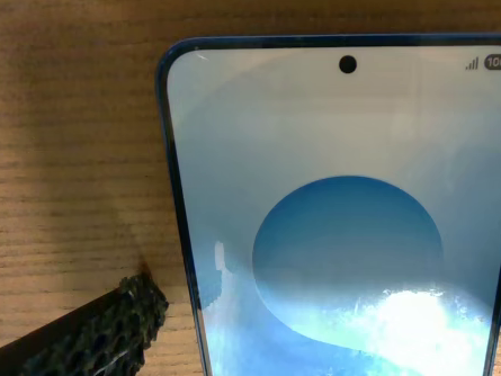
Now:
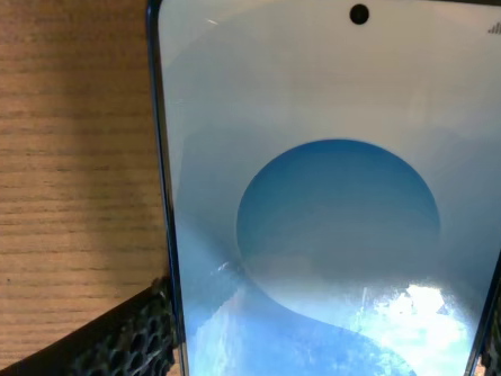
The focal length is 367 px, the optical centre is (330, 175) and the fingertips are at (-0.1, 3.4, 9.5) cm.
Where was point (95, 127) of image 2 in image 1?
[68, 162]
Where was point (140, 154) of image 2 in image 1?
[117, 181]
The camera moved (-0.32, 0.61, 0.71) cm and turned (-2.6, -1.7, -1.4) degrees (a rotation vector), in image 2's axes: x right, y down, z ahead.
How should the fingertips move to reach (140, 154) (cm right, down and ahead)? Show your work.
In image 1: (117, 181)
Lens distortion: small
Without the rotation = (117, 181) rotated by (2.6, 1.7, 1.4) degrees = (131, 159)
Parallax in x = 131 - 140 = -9 px, too small to triangulate
Depth by eye ≈ 8.2 cm
Right of the camera = (x - centre x) * depth / focal length = (140 - 330) * 8.2 / 367 = -4.2 cm
Down from the camera = (y - centre y) * depth / focal length = (154 - 175) * 8.2 / 367 = -0.5 cm
From the fingertips = (right, down, depth) - fingertips = (-4.2, -0.5, 8.2) - (-0.1, 3.4, 9.5) = (-4.1, -3.9, -1.3) cm
If I closed now, would that point be between the fingertips? no
